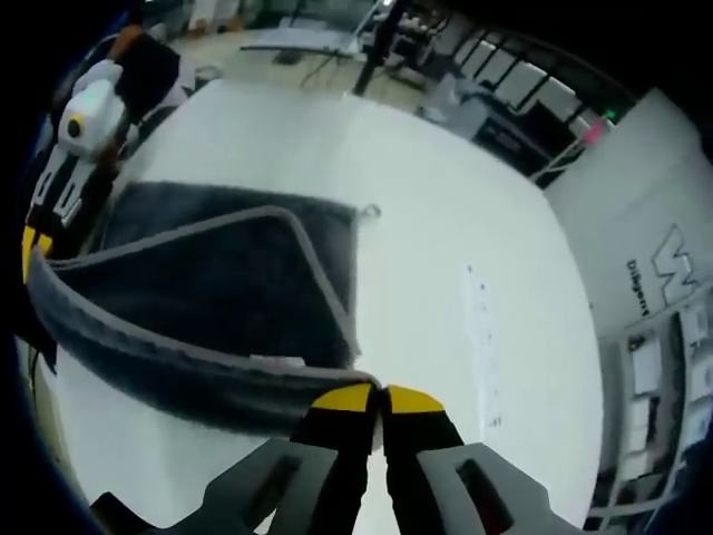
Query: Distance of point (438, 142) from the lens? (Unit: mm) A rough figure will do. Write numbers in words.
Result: Five hundred two millimetres
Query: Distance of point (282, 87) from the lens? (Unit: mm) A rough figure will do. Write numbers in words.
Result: Three hundred ninety-nine millimetres
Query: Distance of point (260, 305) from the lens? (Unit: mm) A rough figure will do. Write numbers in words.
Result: One hundred ninety-nine millimetres
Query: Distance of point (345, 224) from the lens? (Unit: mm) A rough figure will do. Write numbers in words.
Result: Two hundred seventy-seven millimetres
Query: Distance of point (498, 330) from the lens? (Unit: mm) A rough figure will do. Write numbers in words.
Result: Three hundred nine millimetres
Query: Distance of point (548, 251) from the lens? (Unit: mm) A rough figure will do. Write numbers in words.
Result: Five hundred four millimetres
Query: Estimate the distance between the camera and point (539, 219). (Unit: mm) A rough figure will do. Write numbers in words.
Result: Five hundred seventy millimetres
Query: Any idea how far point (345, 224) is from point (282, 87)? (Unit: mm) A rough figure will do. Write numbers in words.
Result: Four hundred forty-nine millimetres
